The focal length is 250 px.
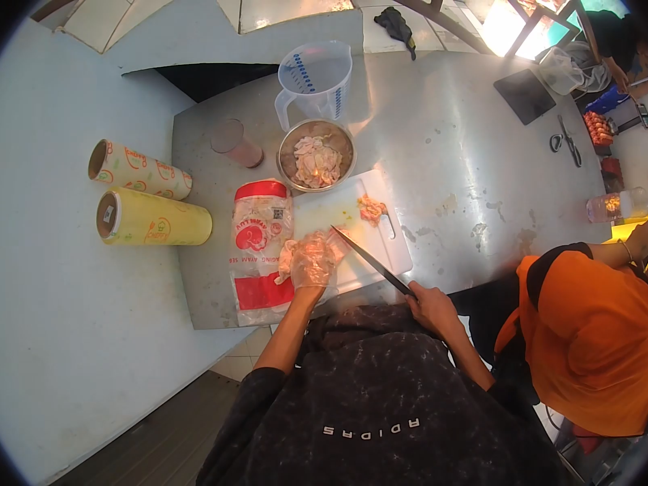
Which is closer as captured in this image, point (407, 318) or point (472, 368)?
point (472, 368)

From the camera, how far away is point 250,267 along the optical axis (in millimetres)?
537

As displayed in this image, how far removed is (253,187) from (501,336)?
673mm

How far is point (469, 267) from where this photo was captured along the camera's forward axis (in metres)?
0.529

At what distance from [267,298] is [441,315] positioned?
0.389 meters

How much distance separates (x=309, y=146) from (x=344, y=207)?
173mm

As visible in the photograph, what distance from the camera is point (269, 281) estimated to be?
1.871 feet

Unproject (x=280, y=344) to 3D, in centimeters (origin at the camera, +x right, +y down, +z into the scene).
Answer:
(-7.5, 17.4, 39.7)

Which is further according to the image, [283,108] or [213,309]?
[213,309]

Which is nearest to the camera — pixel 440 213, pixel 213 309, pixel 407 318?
pixel 407 318

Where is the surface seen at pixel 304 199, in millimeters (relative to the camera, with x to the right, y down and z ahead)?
(-46, -103, 575)

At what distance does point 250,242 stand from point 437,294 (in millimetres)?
409

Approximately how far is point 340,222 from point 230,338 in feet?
2.118

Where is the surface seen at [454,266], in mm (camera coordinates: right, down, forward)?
(313, 55, 535)

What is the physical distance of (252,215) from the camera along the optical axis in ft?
1.819

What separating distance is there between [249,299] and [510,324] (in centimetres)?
60.5

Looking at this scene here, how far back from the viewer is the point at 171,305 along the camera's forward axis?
576mm

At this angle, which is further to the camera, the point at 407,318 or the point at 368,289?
the point at 368,289

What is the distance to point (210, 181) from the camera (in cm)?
62.6

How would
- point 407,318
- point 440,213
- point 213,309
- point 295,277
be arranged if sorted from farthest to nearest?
point 213,309 > point 440,213 > point 295,277 > point 407,318

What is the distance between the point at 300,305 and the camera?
442mm

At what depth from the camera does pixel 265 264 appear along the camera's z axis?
21.83 inches

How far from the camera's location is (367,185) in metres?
0.563
